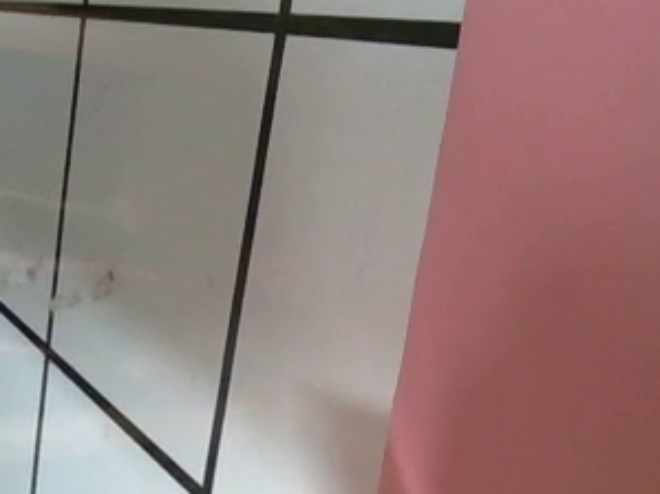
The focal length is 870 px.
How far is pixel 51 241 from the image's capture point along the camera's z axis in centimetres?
26.3

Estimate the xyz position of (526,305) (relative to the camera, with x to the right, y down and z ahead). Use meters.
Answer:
(0.027, 0.008, 0.119)

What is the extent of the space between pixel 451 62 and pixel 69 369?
0.16 meters

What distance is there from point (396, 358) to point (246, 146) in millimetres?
60

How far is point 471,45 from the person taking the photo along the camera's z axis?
0.13m

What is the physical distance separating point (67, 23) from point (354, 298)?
15.3 cm

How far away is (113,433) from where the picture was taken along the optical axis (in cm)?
22.4

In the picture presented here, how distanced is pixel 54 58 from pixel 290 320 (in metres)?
0.14

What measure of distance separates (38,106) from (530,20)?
0.632 feet

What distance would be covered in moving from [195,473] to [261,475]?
0.03m

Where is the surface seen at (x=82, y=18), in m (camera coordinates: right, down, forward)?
(-0.069, -0.064, 0.248)

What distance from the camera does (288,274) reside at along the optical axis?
0.17 meters

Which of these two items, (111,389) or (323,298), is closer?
(323,298)

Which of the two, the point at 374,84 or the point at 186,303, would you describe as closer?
the point at 374,84

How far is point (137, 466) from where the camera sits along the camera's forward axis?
21.3 centimetres

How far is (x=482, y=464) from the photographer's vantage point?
0.406 ft

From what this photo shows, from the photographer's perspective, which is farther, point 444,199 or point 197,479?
point 197,479

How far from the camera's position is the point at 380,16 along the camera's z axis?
5.84 inches

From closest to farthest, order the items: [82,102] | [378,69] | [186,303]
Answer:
1. [378,69]
2. [186,303]
3. [82,102]

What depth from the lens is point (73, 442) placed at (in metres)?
0.24

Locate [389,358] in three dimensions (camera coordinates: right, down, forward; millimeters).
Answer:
(10, 18, 142)

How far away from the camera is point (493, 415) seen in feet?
0.40

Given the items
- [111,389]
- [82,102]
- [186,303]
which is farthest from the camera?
[82,102]
